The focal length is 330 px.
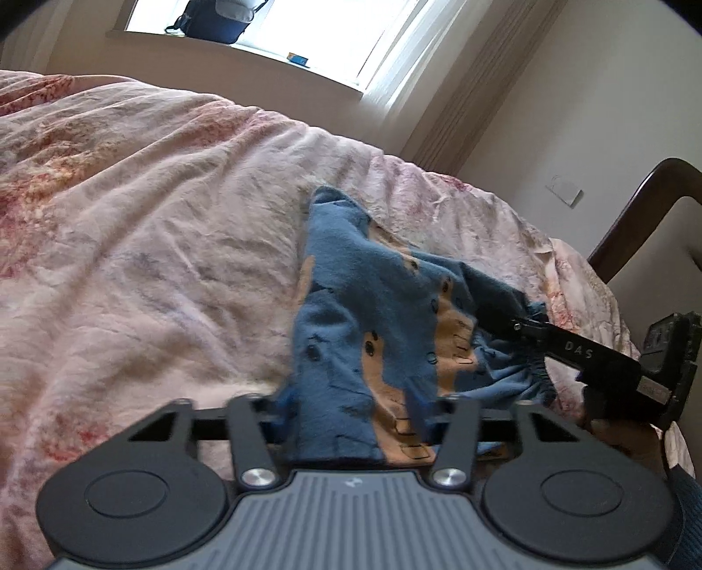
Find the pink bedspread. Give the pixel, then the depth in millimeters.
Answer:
(154, 246), 161 millimeters

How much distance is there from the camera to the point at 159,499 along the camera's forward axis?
0.045 metres

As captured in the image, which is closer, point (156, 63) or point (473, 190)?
point (473, 190)

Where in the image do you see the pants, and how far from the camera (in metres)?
(373, 325), 0.176 metres

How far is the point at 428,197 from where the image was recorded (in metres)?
0.405

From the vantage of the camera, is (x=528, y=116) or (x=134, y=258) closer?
(x=134, y=258)

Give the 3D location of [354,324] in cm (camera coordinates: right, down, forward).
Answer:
(0.0, 1.1, 16.7)

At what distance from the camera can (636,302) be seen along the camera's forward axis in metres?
0.622

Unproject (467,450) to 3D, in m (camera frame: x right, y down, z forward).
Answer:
(0.027, 0.035, 0.069)

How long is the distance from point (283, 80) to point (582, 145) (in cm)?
133.3

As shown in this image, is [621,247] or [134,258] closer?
[134,258]

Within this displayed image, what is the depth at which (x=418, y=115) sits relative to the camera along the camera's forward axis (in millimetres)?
1348

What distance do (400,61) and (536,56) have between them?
72.2 cm

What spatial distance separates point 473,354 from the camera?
0.212 meters

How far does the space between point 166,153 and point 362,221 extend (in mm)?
175

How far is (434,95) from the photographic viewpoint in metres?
1.284

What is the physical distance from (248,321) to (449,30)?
160.9 centimetres

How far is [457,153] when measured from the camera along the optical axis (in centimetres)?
151.0

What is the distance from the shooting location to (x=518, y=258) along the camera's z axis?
42.2 cm
